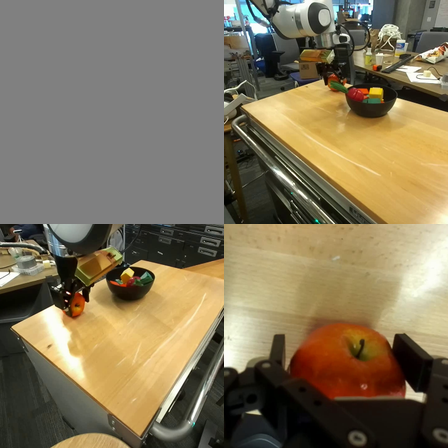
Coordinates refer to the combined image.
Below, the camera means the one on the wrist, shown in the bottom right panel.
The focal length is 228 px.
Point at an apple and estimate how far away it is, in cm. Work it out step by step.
Location: (345, 360)
Edge pixels: (290, 362), (395, 359)
Apparent size = √((395 - 290)² + (362 - 359)²) = 105 px
Physical size ≈ 6.7 cm
Depth = focal length · physical size / apparent size = 228 · 6.7 / 105 = 14.5 cm
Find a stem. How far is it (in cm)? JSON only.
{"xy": [362, 345], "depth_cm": 14.9}
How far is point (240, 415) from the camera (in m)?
0.115
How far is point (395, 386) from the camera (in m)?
0.133
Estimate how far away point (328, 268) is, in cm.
15.9
